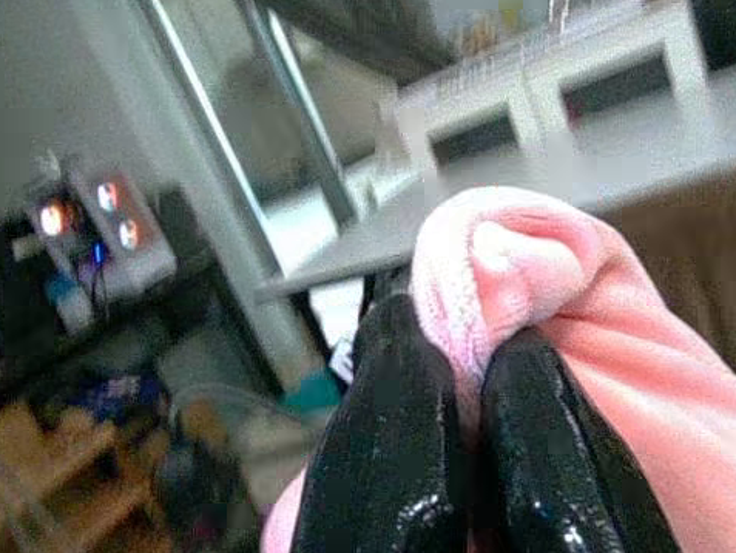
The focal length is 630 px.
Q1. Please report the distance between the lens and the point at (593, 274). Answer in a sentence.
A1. The distance from the camera to the point at (593, 274) is 10.9cm.

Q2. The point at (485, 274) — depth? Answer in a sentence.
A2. The point at (485, 274) lies at roughly 8.3cm from the camera.

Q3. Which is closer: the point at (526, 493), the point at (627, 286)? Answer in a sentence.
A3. Weighing the point at (526, 493) against the point at (627, 286) for camera distance, the nearer is the point at (526, 493).

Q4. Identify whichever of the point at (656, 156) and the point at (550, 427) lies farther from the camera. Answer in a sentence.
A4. Given the point at (656, 156) and the point at (550, 427), the farther one from the lens is the point at (656, 156).

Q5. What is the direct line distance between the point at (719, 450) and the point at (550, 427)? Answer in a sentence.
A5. Going straight from the point at (719, 450) to the point at (550, 427) covers 5.4cm.

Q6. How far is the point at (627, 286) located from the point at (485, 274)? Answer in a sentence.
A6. The distance from the point at (627, 286) to the point at (485, 274) is 4.6cm.

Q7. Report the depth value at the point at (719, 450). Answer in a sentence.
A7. From where the picture was taken, the point at (719, 450) is about 10.1cm away.

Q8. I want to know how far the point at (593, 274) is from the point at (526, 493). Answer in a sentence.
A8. The straight-line distance between the point at (593, 274) and the point at (526, 493) is 5.7cm.

